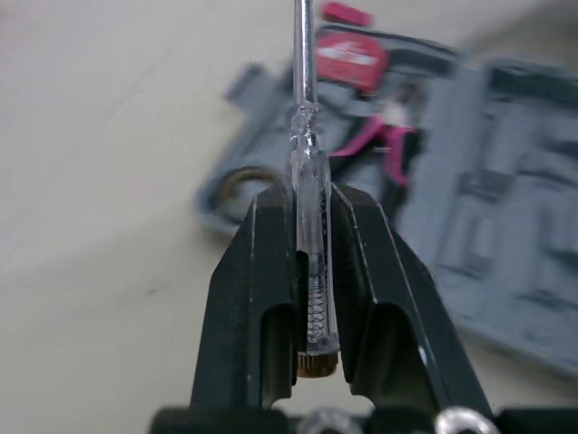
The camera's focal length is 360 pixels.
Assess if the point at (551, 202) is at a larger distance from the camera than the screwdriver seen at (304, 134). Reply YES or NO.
YES
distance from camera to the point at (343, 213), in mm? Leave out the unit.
75
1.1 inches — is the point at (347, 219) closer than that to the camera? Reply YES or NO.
NO
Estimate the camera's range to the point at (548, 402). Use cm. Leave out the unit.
15.7
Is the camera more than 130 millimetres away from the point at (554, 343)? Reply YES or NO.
YES
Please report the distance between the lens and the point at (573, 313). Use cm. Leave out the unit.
17.8
